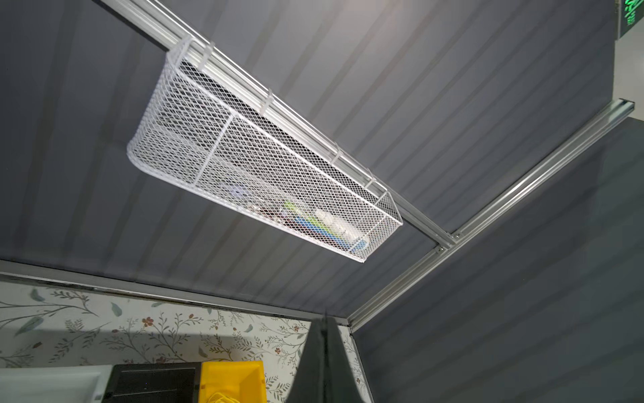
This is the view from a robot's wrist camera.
The camera is separated from the spot at (267, 76) by 32.6 cm.
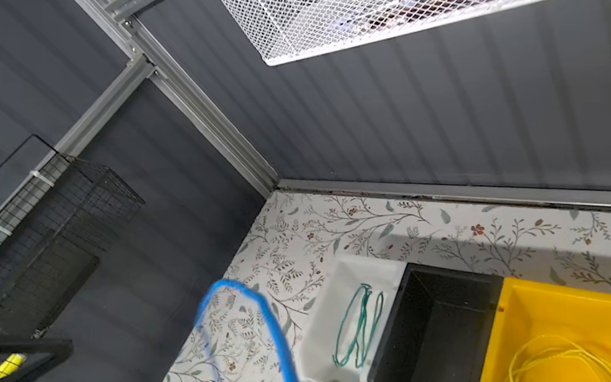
The camera is separated from the spot at (165, 172) by 85.5 cm.
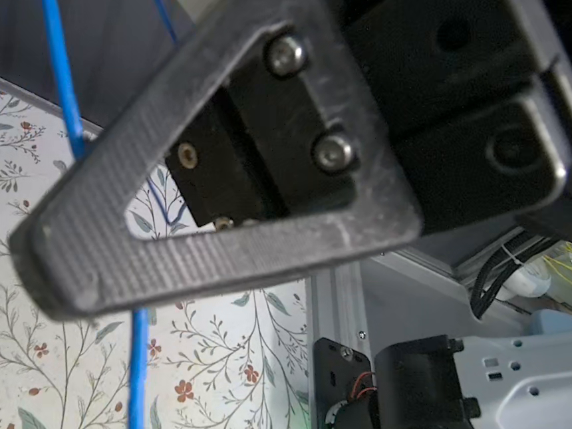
The camera is separated from the spot at (525, 35) by 9.8 cm.
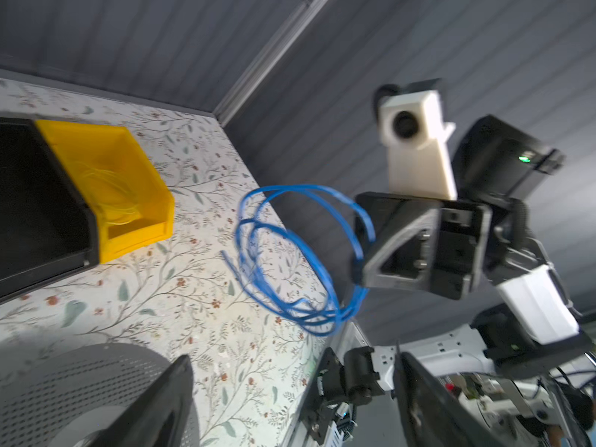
The camera is separated from the spot at (70, 82) by 49.0 cm.
